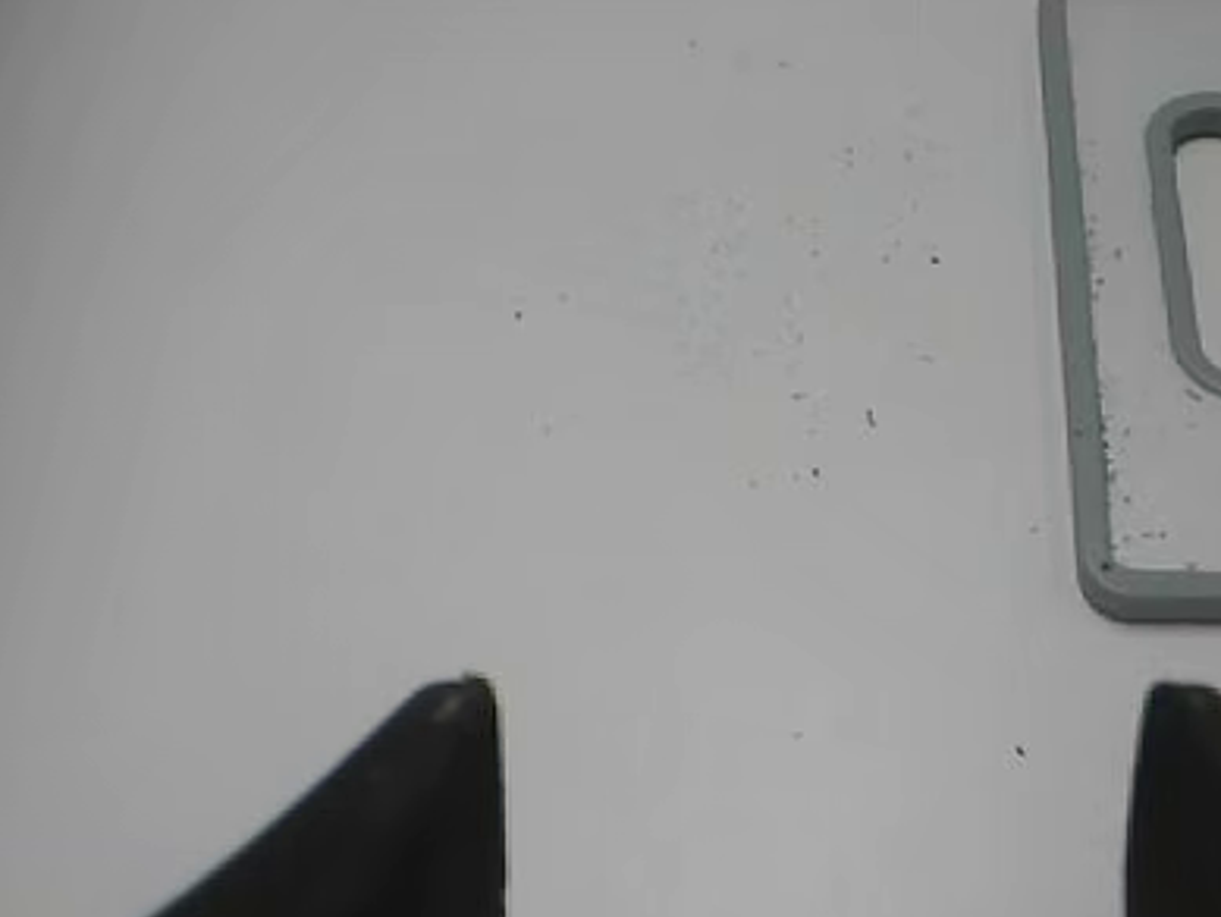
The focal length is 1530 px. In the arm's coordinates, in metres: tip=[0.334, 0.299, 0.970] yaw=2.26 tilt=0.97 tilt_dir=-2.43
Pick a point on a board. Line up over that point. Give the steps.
Board: pixel (1087, 312)
Going straight down, the gripper lands: below the picture
Error right in the picture ≈ 0.071 m
Error up in the picture ≈ 0.218 m
Picture right, in the arm's axes = (cos(yaw), sin(yaw)) = (cos(2.26), sin(2.26)) = (-0.636, 0.772)
Picture up, in the arm's axes = (-sin(yaw), cos(yaw)) = (-0.772, -0.636)
Move = error right × picture right + error up × picture up = 0.071 × (-0.636, 0.772) + 0.218 × (-0.772, -0.636) = (-0.213, -0.084) m
New position = tip + move = (0.334, 0.299) + (-0.213, -0.084) = (0.121, 0.215) m
Distance to move = √((-0.213)² + (-0.084)²) = 0.229 m
Lined up to begin with (within 0.02 m)? 0.229 ≥ 0.02, so no
